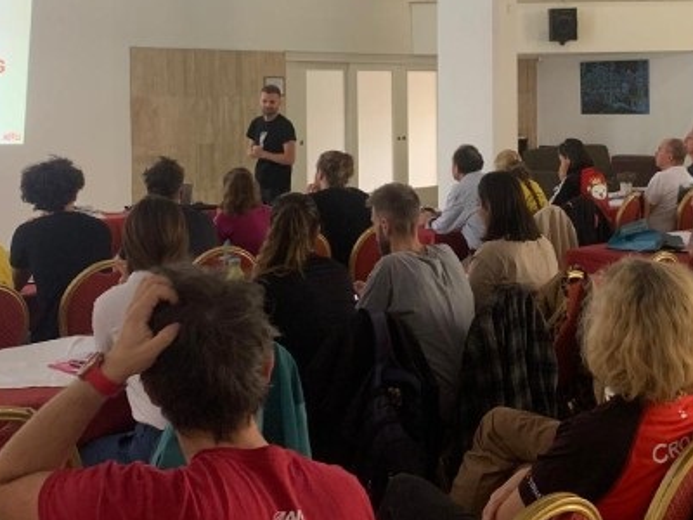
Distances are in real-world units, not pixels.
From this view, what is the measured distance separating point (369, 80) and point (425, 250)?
32.8ft

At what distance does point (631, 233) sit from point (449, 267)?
3112 millimetres

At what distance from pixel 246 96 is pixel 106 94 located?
5.55 ft

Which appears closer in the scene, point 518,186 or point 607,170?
point 518,186

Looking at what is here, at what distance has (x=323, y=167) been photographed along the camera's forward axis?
7.25 m

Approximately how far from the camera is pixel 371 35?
1382 centimetres

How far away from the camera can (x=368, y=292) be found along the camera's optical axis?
13.3ft

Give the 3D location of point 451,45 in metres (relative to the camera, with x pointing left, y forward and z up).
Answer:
(-0.94, 10.88, 1.92)

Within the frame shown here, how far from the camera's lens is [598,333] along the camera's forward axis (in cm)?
252

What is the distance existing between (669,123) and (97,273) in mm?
11539

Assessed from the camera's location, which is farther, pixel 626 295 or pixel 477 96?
pixel 477 96

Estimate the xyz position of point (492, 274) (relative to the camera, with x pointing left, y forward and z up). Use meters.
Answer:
(-0.56, 4.62, -0.06)

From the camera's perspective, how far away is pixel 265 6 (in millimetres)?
12584

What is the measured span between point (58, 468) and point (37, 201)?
3767 millimetres

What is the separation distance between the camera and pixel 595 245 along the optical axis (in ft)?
23.9

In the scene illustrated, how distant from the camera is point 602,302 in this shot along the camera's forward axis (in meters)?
2.56

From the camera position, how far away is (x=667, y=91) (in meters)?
15.1

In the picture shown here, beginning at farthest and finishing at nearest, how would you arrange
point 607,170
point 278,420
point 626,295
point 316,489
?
point 607,170
point 278,420
point 626,295
point 316,489

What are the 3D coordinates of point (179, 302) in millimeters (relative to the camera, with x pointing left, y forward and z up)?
(258, 1888, -66)

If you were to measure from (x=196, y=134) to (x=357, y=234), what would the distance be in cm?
552

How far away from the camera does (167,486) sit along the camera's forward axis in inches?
67.4

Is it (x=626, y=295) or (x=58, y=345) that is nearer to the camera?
(x=626, y=295)

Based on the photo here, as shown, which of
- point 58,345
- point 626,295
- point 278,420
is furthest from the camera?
point 58,345
